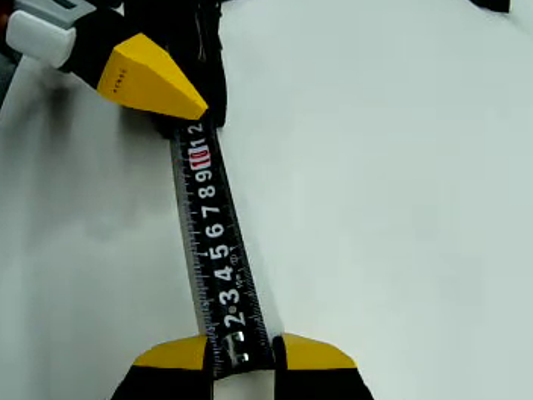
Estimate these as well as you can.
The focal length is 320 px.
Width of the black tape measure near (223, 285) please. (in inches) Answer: That'd be about 0.8 inches.
